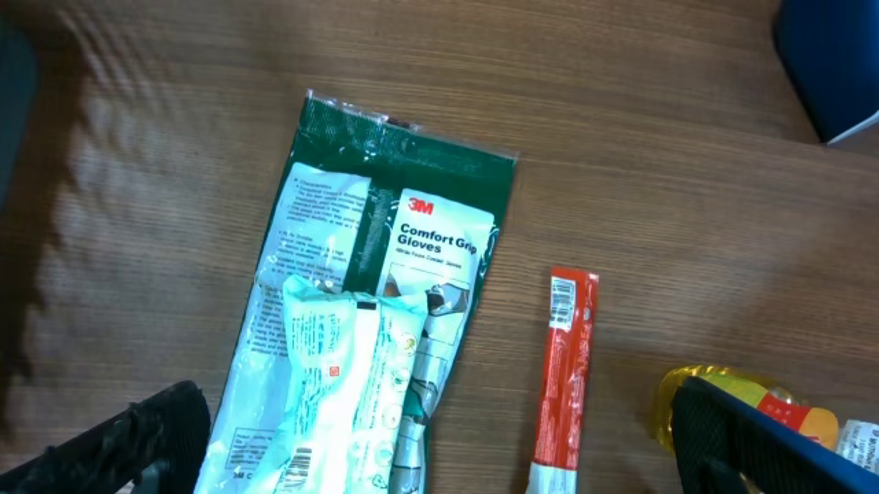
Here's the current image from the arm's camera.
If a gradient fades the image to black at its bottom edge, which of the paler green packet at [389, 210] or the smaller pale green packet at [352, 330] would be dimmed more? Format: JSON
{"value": "the smaller pale green packet"}
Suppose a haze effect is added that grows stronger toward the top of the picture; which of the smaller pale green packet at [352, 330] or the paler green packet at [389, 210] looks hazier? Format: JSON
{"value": "the paler green packet"}
